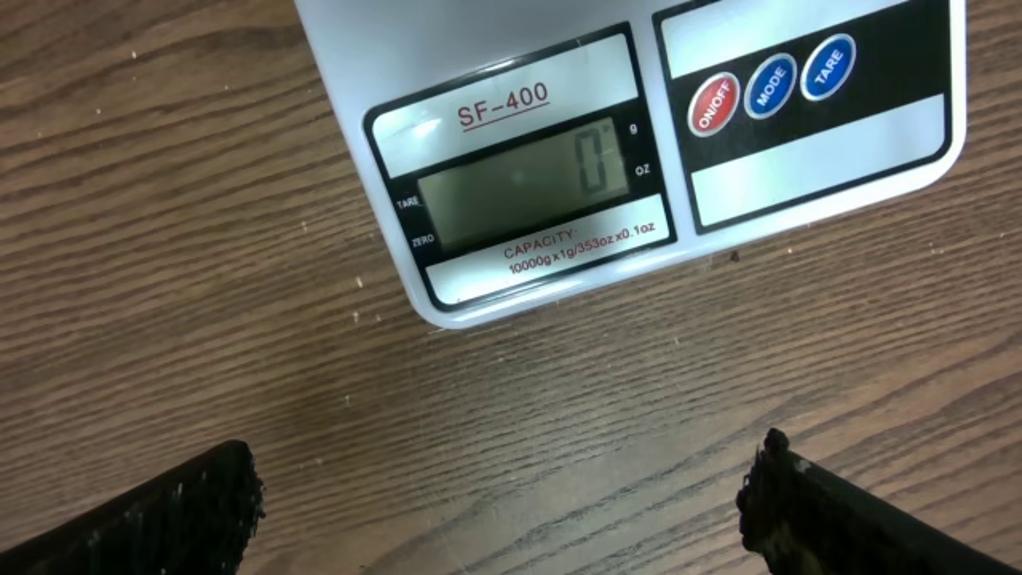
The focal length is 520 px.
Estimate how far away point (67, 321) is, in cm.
15.9
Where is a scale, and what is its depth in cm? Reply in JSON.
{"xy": [594, 138], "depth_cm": 13.0}
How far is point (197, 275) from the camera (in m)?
0.156
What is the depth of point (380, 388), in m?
0.163
